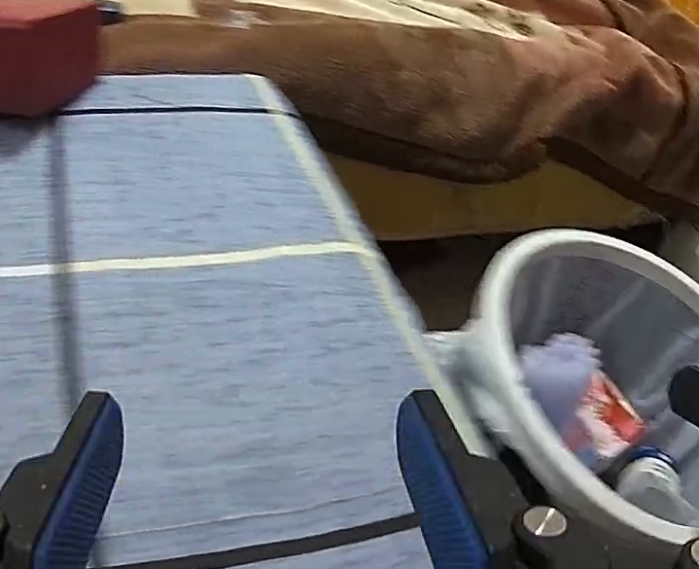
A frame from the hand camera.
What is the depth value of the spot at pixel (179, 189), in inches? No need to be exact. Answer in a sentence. The distance between the lens and the spot at pixel (179, 189) is 13 in.
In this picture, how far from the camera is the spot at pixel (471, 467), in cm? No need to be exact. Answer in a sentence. The z-distance from the camera to the spot at pixel (471, 467) is 10 cm.
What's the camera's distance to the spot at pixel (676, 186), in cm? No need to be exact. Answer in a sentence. The range from the camera to the spot at pixel (676, 186) is 97 cm.
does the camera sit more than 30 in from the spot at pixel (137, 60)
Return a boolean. False
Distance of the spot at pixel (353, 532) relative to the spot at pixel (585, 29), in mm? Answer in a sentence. In the real scene, the spot at pixel (585, 29) and the spot at pixel (353, 532) are separated by 1047 mm, point to point.
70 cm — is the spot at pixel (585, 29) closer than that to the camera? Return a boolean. False
